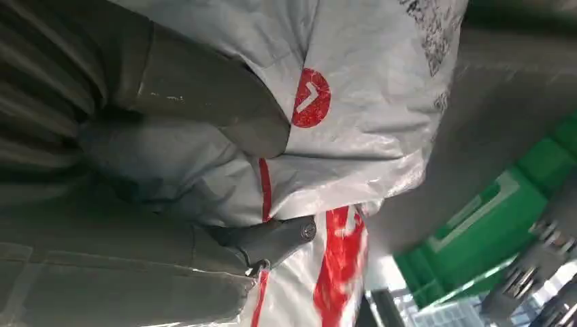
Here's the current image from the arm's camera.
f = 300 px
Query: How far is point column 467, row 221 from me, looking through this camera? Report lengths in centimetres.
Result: 41.7 cm
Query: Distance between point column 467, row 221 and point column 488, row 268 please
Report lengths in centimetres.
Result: 6.5 cm
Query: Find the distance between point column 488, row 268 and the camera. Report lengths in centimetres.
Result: 39.3 cm
